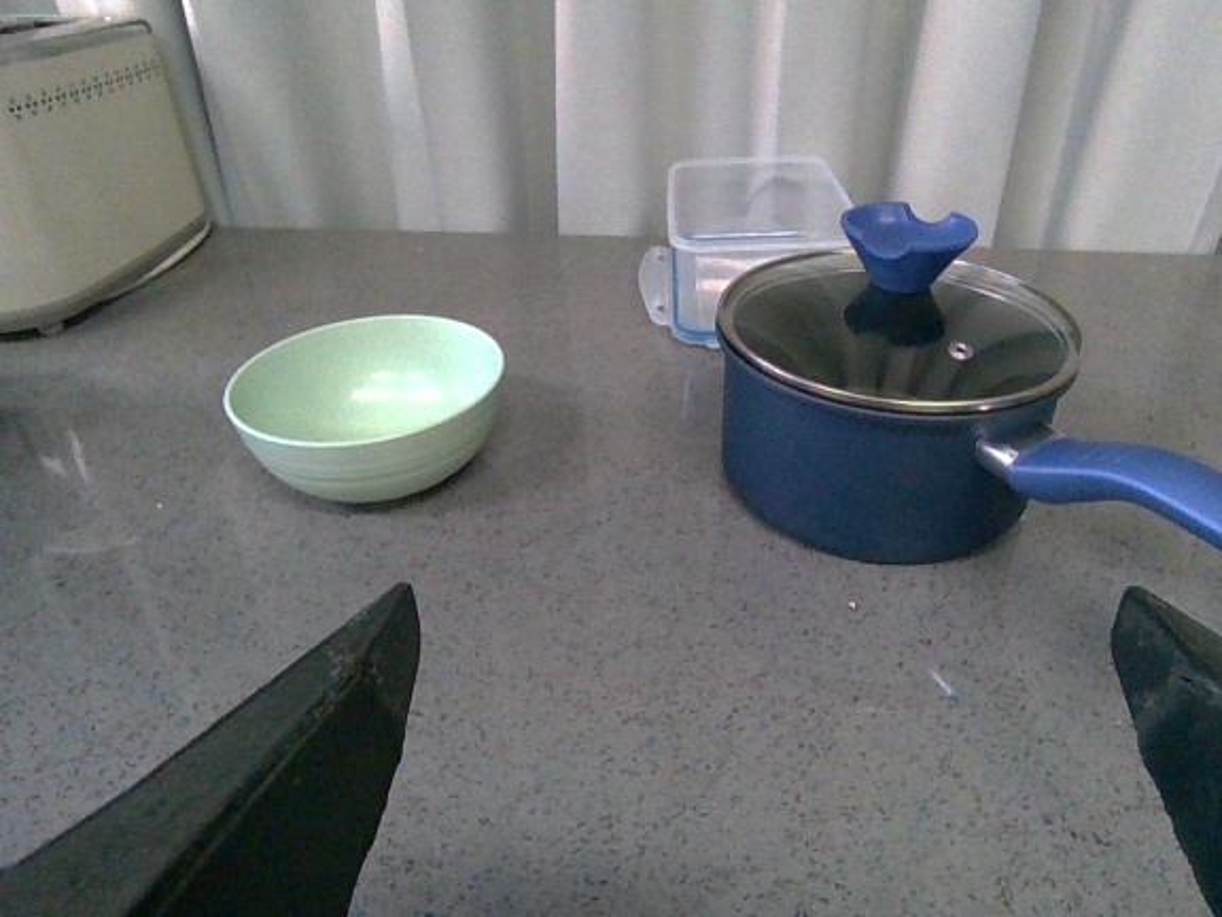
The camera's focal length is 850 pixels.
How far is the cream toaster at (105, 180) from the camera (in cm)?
64.5
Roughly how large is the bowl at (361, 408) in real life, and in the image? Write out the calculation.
Physical size ≈ 12.2 cm
Opposite edges: (231, 418), (495, 401)
Size in the image = √((495 - 231)² + (418 - 401)²) = 265 px
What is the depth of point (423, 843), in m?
0.27
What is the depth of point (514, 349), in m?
0.58
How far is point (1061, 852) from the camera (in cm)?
27.1
